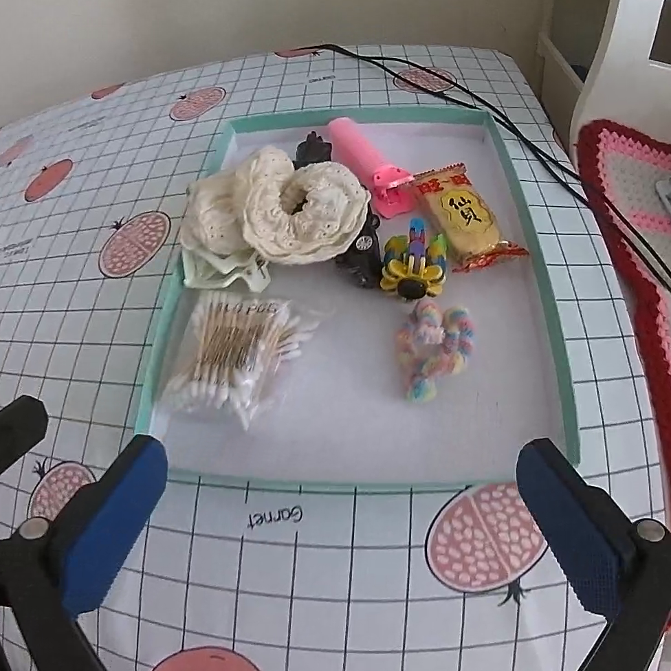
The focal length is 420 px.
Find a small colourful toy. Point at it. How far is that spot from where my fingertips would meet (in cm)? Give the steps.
Where the fingertips would meet: pixel (342, 430), depth ≈ 12.9 cm
Small colourful toy: pixel (416, 266), depth ≈ 22.9 cm
Forward = object depth - fingertip depth = 22.9 - 12.9 = 10.0 cm
Right of the fingertips ≈ 4.2 cm
Down from the fingertips ≈ -6.2 cm
Total distance = √(forward² + right² + down²) = √(10.0² + 4.2² + (-6.2)²) = 12.5 cm
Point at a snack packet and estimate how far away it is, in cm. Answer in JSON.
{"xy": [454, 207], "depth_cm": 26.1}
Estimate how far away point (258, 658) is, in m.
0.160
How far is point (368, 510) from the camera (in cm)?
19.9
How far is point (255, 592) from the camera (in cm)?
17.9
